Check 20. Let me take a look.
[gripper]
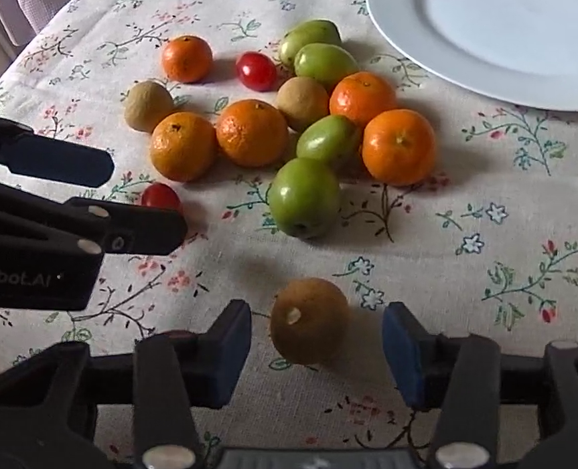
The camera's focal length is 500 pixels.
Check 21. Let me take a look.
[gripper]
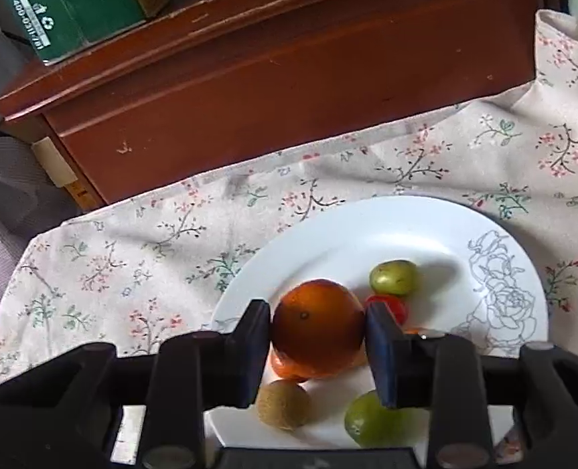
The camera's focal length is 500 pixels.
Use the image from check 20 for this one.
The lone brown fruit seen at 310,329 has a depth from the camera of 159 millimetres.
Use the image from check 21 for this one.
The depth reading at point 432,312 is 278 millimetres.
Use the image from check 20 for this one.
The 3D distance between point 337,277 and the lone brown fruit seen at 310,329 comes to 40 millimetres.
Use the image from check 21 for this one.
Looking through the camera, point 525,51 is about 338 millimetres away.
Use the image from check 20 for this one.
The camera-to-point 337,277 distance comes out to 195 millimetres.
